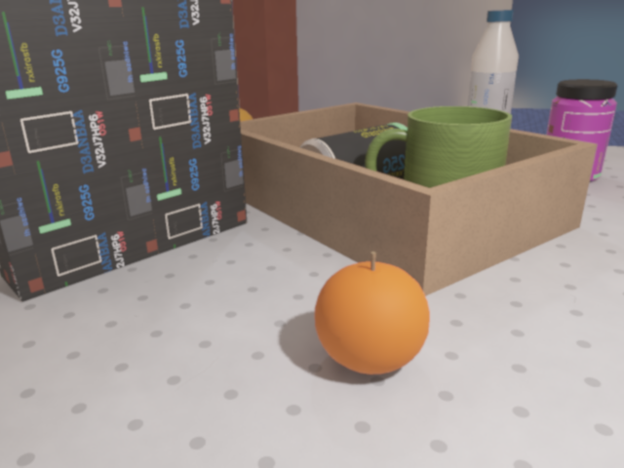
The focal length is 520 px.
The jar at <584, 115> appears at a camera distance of 54.8 cm.
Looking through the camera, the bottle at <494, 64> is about 65.5 cm away.
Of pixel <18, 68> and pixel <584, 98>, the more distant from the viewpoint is pixel <584, 98>.
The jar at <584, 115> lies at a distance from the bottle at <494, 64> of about 14.8 cm.
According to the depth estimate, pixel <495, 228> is 39.2 cm from the camera.
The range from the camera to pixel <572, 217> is 45.9 cm.
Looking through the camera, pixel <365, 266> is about 28.2 cm away.
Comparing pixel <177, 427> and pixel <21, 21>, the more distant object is pixel <21, 21>.
